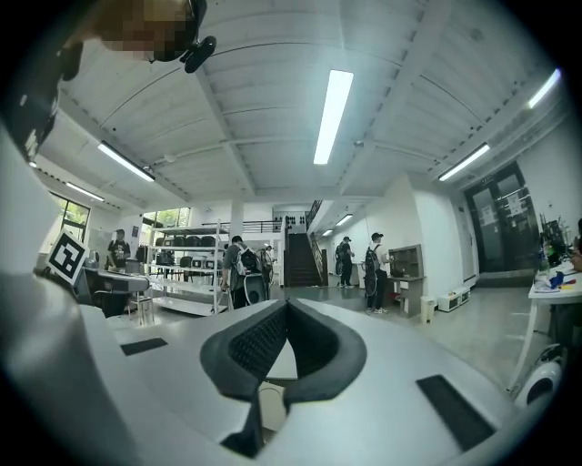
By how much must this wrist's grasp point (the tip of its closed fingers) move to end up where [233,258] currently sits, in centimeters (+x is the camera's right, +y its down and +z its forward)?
(-76.7, 36.6, 173.8)

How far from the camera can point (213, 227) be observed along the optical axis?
2.515 m

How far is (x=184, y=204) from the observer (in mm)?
3173

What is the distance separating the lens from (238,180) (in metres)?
2.779

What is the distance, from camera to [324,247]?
5710 millimetres

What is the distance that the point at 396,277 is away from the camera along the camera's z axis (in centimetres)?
241.0

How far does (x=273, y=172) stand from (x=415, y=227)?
301.4 centimetres

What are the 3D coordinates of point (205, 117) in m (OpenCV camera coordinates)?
(-1.041, -1.420, 1.299)

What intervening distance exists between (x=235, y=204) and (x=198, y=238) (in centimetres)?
114.6

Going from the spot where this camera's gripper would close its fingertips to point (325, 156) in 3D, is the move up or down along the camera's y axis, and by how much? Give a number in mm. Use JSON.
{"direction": "up", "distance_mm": 989}

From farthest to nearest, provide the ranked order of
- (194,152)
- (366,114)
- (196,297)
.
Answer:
(196,297) → (194,152) → (366,114)

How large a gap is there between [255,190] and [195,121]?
6.409 ft

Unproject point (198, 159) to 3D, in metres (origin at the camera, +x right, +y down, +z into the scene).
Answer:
(-1.573, -1.230, 2.018)

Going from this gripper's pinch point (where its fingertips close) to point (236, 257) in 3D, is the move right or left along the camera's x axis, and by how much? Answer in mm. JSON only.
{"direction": "left", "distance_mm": 709}

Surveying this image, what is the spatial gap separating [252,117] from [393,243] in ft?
11.888

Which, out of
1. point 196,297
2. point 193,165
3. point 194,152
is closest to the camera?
point 194,152

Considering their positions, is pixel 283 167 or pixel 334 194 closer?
pixel 283 167

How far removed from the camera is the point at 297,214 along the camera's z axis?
20.537 ft

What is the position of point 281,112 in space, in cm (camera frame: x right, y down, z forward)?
(-7.8, -142.1, 136.7)

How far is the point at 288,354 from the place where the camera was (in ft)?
4.449

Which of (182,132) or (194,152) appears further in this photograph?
(194,152)

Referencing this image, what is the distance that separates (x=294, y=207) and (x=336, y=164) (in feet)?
12.957

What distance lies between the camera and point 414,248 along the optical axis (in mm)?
2060

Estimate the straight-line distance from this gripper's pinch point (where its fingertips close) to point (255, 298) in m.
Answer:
1.885

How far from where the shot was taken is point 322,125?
1165 millimetres

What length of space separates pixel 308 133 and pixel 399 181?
2308 millimetres

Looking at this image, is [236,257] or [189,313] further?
[189,313]
